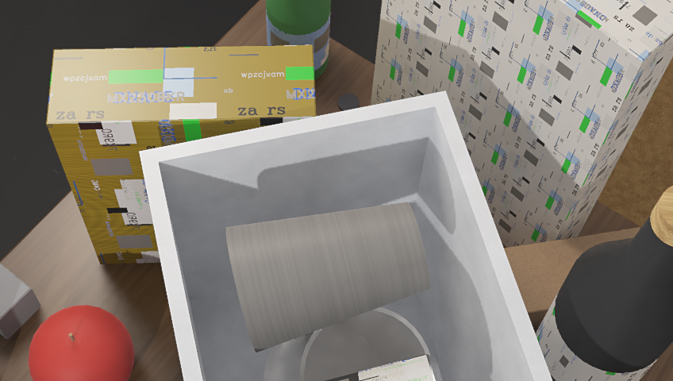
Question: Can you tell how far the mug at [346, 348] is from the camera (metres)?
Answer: 0.763

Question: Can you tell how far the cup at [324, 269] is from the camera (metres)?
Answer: 0.612

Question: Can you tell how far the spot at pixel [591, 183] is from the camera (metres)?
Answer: 0.756

